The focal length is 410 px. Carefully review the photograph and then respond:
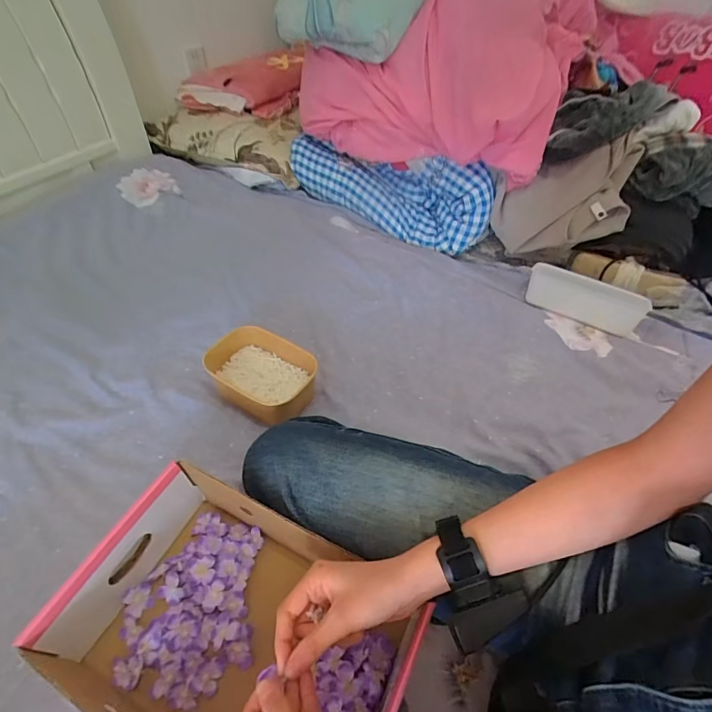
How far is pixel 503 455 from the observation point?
0.584m

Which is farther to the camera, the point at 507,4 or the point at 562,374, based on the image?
the point at 507,4

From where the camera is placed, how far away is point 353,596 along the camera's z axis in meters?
0.346

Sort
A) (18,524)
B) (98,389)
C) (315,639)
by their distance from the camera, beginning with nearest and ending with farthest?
(315,639), (18,524), (98,389)

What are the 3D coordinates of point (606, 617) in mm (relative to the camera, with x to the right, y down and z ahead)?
(193, 201, 319)

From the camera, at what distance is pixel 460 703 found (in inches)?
16.52

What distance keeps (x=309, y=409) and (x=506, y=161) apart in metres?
0.685

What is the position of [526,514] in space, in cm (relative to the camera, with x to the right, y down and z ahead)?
(14.9, 13.9, 36.3)

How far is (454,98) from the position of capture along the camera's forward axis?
923 millimetres

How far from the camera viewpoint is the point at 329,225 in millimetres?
1030

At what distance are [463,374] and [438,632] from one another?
1.244 ft

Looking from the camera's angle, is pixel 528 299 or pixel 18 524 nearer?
pixel 18 524

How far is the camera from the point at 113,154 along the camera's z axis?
3.685 feet

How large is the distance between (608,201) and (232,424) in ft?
2.716

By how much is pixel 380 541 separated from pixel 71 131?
120.3 cm

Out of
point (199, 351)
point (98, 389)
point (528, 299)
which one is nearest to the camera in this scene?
point (98, 389)

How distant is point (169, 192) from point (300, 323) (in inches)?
24.42

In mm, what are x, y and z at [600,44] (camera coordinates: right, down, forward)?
(671, -855, 1137)

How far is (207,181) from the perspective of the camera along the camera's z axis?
1.153m

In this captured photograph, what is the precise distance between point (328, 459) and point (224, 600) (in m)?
0.195

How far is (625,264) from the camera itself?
869 millimetres

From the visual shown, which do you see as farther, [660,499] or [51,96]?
[51,96]

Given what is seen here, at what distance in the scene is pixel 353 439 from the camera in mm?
482
